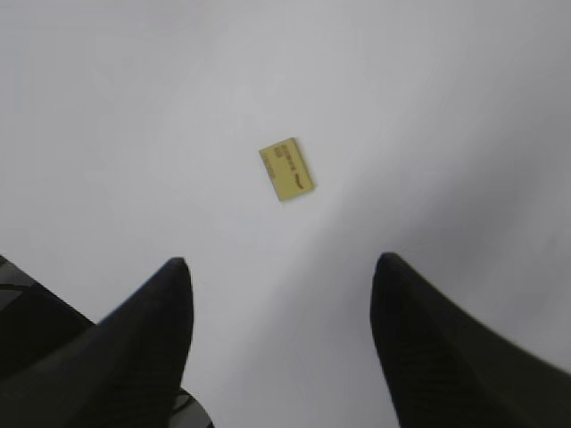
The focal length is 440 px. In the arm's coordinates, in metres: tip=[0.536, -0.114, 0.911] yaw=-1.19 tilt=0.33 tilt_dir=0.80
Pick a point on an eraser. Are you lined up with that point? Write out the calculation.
Eraser: at (285, 168)
Spot straight below the gripper: (310, 212)
Gap right in the picture: about -0.013 m
Gap up in the picture: about 0.026 m
Picture right, in the arm's axes = (cos(yaw), sin(yaw)) = (cos(-1.19), sin(-1.19)) = (0.372, -0.928)
Picture up, in the arm's axes = (-sin(yaw), cos(yaw)) = (0.928, 0.372)
Move = gap right * picture right + gap up * picture up = -0.013 * (0.372, -0.928) + 0.026 * (0.928, 0.372) = (0.019, 0.022) m
New position = tip + move = (0.536, -0.114) + (0.019, 0.022) = (0.555, -0.092) m
Length of the move = sqrt(0.019^2 + 0.022^2) = 0.029 m
Lined up (within 0.02 m)? 0.029 >= 0.02, so no
